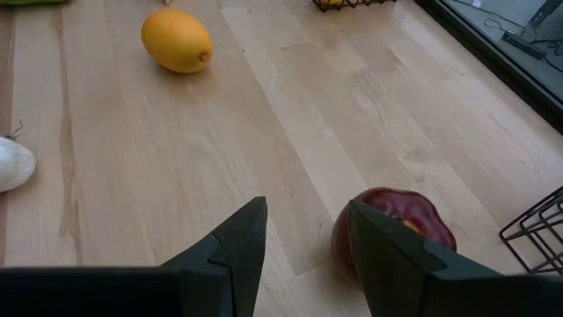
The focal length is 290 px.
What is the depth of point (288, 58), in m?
0.345
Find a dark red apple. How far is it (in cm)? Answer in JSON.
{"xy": [401, 203], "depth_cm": 17.0}
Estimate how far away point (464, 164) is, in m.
0.285
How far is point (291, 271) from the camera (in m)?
0.214
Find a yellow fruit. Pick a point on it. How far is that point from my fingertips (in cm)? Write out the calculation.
Where the fingertips would meet: at (310, 208), depth ≈ 10.9 cm
Yellow fruit: at (177, 40), depth ≈ 27.3 cm
Ahead = object depth - fingertip depth = 27.3 - 10.9 = 16.4 cm
Right of the fingertips ≈ -11.3 cm
Down from the fingertips ≈ -13.4 cm
Total distance = √(ahead² + right² + down²) = √(16.4² + (-11.3)² + (-13.4)²) = 24.0 cm
